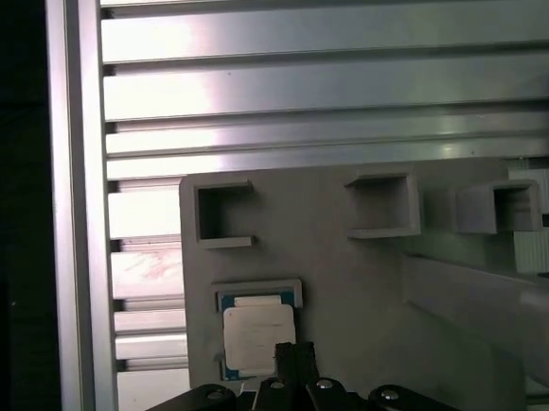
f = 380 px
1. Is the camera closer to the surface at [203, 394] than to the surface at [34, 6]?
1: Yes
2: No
1: Yes
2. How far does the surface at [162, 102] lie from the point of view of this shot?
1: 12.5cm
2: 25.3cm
2: 25.3cm
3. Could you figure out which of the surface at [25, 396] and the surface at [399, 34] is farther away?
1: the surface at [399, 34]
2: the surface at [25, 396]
2: the surface at [25, 396]
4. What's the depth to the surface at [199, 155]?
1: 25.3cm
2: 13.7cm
1: 25.3cm
